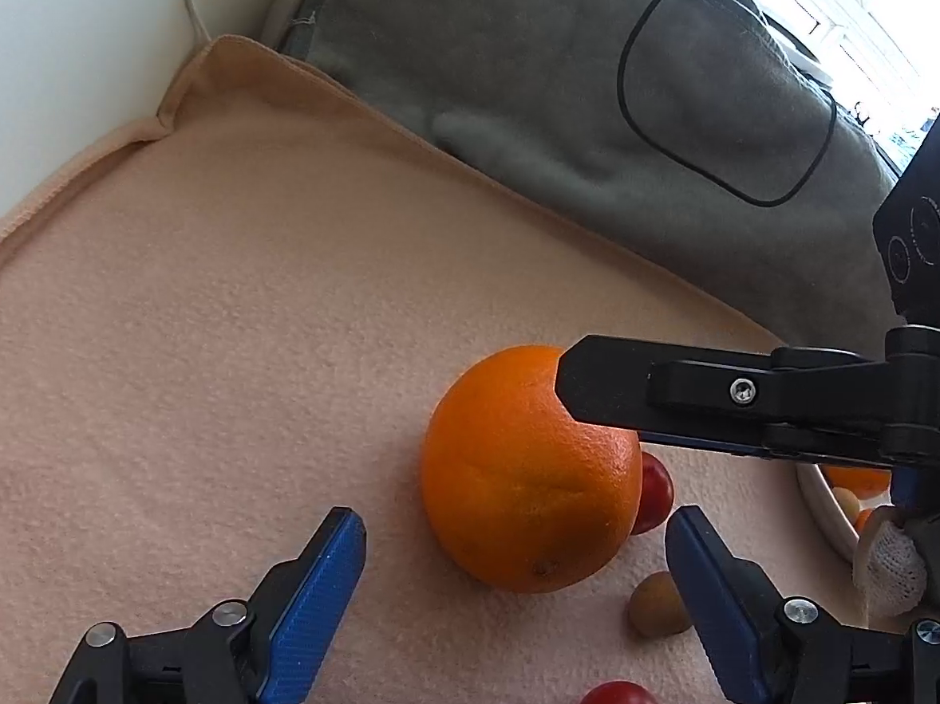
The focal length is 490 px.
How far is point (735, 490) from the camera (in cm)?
23.5
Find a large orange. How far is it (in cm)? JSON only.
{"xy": [529, 495], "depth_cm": 10.9}
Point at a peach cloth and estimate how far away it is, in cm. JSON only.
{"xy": [210, 340], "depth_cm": 13.6}
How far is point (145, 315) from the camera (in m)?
0.126
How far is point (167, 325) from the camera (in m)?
0.129
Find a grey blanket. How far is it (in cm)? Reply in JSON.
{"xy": [468, 2], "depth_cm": 21.9}
